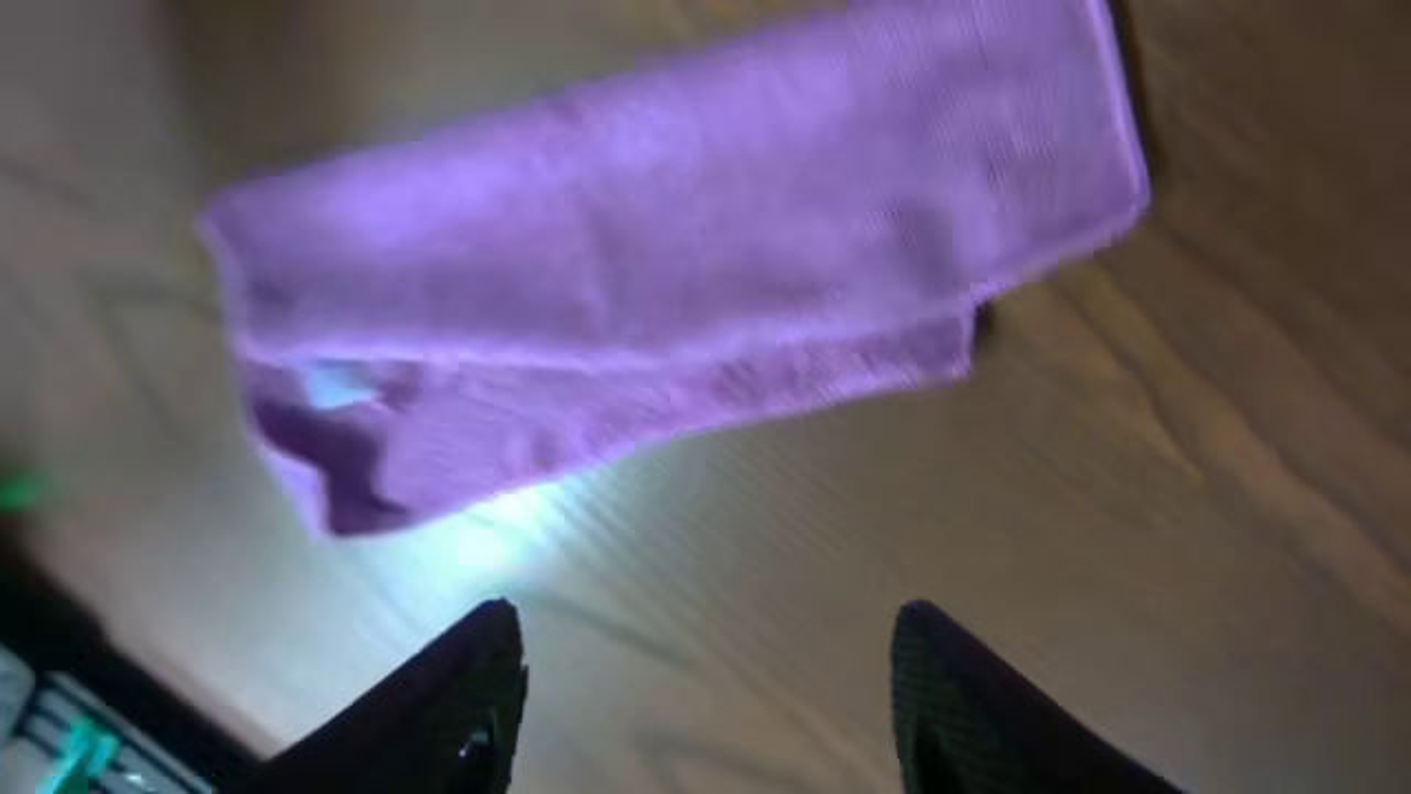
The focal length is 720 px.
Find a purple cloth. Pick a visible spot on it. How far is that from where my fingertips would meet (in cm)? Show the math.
Where the fingertips would meet: at (697, 656), depth ≈ 9.5 cm
Purple cloth: at (693, 250), depth ≈ 24.9 cm
Ahead = object depth - fingertip depth = 24.9 - 9.5 = 15.4 cm
Right of the fingertips ≈ -0.2 cm
Down from the fingertips ≈ -8.5 cm
Straight-line distance = √(ahead² + right² + down²) = √(15.4² + (-0.2)² + (-8.5)²) = 17.6 cm
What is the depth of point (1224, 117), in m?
0.210
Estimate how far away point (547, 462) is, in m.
0.278
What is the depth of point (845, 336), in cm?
24.5
